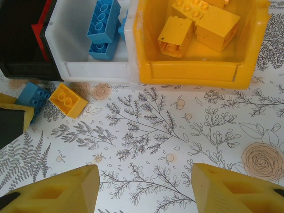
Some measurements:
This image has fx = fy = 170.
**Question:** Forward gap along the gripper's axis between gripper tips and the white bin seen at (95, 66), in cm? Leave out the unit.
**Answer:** 16

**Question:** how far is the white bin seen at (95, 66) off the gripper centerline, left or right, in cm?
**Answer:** left: 6

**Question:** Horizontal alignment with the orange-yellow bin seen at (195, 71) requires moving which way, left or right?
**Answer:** right

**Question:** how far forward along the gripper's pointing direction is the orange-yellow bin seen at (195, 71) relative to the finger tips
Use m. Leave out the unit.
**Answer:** 0.12

